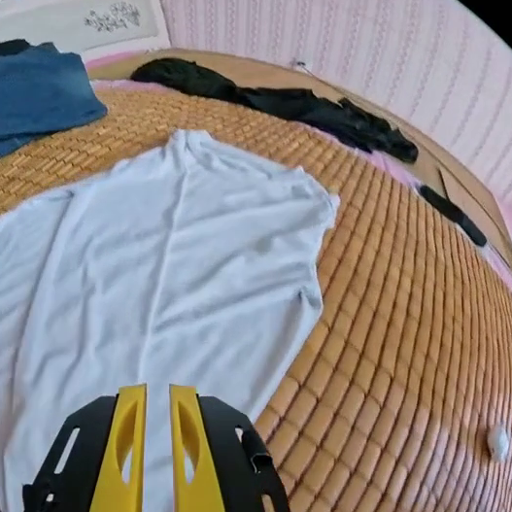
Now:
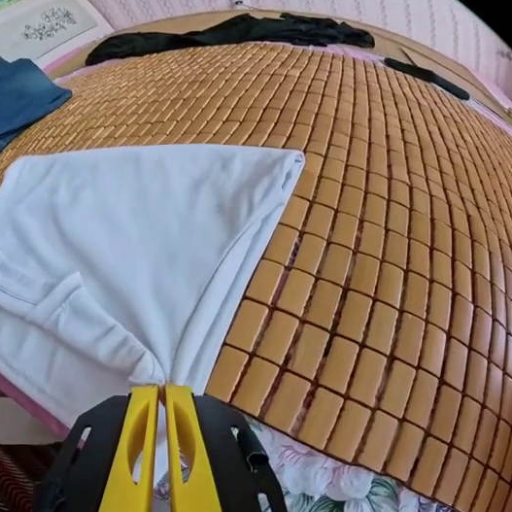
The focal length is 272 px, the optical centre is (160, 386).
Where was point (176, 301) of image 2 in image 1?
[161, 466]
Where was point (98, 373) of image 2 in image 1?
hidden
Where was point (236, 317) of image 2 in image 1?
hidden
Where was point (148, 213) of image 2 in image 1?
[154, 349]
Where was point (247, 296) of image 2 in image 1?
hidden
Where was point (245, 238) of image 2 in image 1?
hidden
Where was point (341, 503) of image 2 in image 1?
out of view
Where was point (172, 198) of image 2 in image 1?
[182, 340]
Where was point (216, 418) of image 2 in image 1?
on the gripper
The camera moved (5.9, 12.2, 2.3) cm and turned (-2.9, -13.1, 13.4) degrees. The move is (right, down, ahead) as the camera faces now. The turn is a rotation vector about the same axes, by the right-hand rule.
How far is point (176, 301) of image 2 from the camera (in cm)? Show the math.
Same point in image 1: (161, 466)
Lens distortion: small
Without the rotation = (161, 466) rotated by (2.9, 13.1, -13.4) degrees = (241, 444)
Shift in y = 444 - 301 = 143 px
Pixels from centre = 444 - 386 = 58 px
Depth = (focal length * move down - pixels from centre * move ahead) / shift = (272 * 12.2 - 58 * 2.3) / 143 = (3318.4 - 133.4) / 143 = 3185 / 143 = 22.3 cm
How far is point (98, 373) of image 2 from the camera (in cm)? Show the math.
Same point in image 1: hidden, so can't triangulate
Estimated depth: about 24.3 cm
